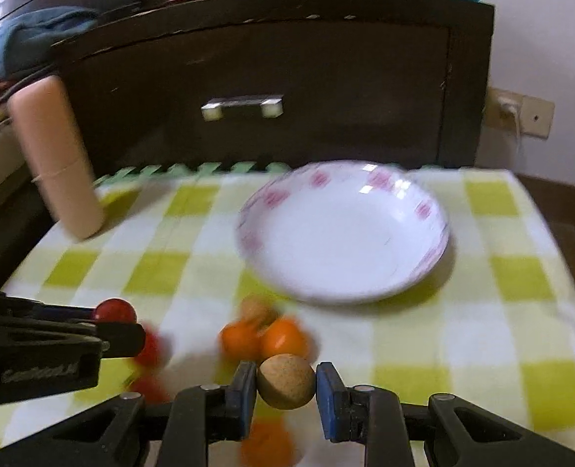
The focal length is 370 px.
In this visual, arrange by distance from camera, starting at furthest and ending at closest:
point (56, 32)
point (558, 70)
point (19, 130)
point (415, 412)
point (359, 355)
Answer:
point (558, 70) → point (56, 32) → point (19, 130) → point (359, 355) → point (415, 412)

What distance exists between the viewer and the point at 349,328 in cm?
27.0

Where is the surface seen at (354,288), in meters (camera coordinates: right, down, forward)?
(0.053, 0.043, 0.290)

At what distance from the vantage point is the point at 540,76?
63.1 cm

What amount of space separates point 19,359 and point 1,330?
0.02 m

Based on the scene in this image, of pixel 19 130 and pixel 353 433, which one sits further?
pixel 19 130

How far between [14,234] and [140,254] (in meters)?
0.22

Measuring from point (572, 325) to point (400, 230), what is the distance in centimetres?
18.3

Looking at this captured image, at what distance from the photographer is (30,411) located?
8.72 inches

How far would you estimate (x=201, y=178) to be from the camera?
0.46 meters

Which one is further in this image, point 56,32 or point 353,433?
point 56,32

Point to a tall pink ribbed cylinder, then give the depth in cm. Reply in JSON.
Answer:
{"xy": [55, 157], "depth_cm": 32.4}

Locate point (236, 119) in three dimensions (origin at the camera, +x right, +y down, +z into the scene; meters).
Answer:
(-0.062, -0.142, 0.440)

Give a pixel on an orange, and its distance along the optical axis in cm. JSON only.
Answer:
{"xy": [268, 443], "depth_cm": 18.5}

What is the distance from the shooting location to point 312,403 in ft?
0.74

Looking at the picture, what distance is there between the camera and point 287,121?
431 millimetres

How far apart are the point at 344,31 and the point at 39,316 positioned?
0.37m

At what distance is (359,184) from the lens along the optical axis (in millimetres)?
379

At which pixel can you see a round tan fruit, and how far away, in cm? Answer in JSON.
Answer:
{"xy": [286, 382], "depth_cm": 12.9}

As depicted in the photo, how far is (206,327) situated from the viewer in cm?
28.4
